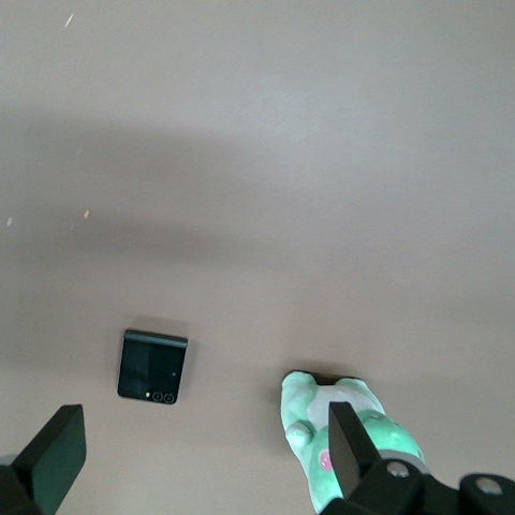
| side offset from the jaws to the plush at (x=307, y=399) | 9.2 cm right |
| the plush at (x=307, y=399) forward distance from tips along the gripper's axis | 27.0 cm |
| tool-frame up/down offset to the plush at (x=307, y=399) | 12.4 cm down |
